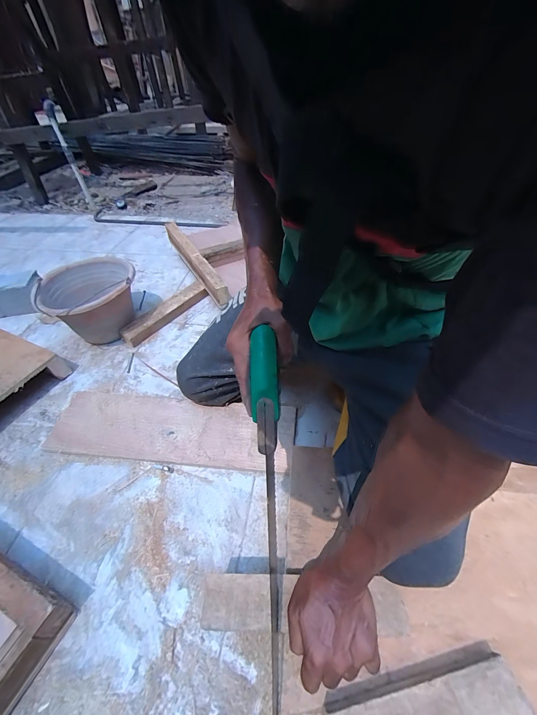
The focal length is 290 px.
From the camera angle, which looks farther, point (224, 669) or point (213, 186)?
point (213, 186)

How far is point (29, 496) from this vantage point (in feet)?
1.839

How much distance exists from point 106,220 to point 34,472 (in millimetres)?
1337

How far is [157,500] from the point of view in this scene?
543 millimetres

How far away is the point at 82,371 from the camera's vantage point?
0.771 meters

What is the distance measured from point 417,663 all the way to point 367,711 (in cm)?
8.8

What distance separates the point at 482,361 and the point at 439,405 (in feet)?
0.120

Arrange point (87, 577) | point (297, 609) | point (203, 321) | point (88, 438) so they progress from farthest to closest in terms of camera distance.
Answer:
1. point (203, 321)
2. point (88, 438)
3. point (87, 577)
4. point (297, 609)

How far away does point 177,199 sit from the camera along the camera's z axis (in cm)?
175.7

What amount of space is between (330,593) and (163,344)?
0.694 metres

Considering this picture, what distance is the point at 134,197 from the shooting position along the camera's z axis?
182.7cm

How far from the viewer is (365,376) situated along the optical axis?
455 mm

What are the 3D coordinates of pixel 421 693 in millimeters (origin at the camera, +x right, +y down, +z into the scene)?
(160, 352, 300)

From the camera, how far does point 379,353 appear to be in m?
0.450

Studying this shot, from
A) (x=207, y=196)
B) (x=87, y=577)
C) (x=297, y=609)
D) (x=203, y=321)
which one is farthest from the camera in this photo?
(x=207, y=196)

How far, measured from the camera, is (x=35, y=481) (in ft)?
1.907

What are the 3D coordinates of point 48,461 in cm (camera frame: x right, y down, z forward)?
(-46.4, 22.1, 60.6)

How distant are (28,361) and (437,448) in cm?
85.0

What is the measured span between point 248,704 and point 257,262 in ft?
1.870

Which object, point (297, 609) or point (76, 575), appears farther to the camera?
point (76, 575)

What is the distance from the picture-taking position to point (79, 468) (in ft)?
1.951

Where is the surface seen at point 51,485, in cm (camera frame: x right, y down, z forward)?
(-43.4, 25.7, 57.5)

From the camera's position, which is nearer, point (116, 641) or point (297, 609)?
point (297, 609)
